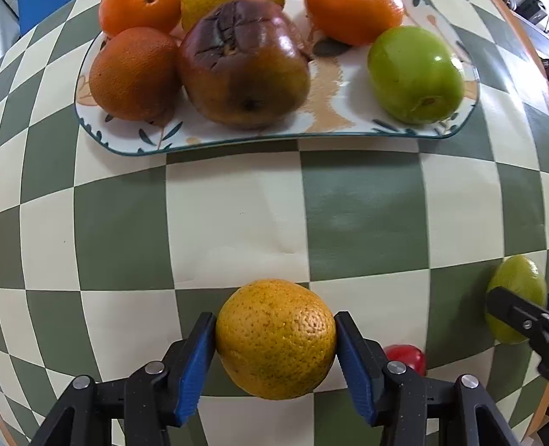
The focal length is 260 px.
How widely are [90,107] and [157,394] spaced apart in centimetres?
17.4

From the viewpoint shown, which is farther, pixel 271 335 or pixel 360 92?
pixel 360 92

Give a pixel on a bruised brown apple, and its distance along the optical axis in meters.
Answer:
(244, 68), 0.095 meters

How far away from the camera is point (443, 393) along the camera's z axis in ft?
0.192

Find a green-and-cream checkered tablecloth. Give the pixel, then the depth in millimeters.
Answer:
[229,222], 156 millimeters

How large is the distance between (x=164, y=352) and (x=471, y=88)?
0.291 metres

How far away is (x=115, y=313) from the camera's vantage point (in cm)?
15.4

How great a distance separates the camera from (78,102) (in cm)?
13.4

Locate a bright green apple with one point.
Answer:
[416,74]

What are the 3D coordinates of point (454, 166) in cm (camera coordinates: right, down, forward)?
(13.3, -4.5, 15.8)

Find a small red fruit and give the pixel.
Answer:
(407,357)

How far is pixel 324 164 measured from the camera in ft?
0.516

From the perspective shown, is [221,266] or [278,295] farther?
[221,266]

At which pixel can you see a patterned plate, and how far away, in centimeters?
[272,137], 14.4 centimeters

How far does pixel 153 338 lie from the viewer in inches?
6.03

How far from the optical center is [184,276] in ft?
0.508

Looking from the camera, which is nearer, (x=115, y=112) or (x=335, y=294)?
(x=115, y=112)

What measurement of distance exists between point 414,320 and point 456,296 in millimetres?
40

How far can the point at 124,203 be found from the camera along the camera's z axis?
6.17 inches

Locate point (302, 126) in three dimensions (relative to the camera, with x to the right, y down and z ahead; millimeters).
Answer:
(16, -57, 145)

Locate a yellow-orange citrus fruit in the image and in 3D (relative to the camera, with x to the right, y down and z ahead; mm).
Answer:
(275,338), at (0, 43, 92)

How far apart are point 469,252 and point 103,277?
26.9 cm

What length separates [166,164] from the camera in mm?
158
